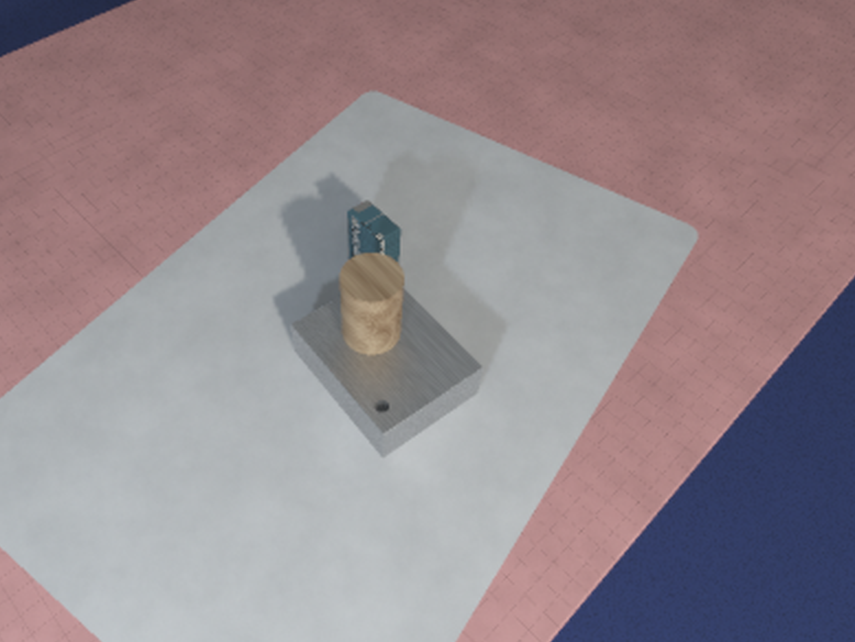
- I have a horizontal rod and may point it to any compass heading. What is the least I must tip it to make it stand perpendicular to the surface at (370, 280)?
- roughly 90 degrees
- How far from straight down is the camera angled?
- roughly 37 degrees
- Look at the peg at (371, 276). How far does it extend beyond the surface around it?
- roughly 2.7 in
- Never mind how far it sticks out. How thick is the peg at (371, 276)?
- roughly 1.9 in
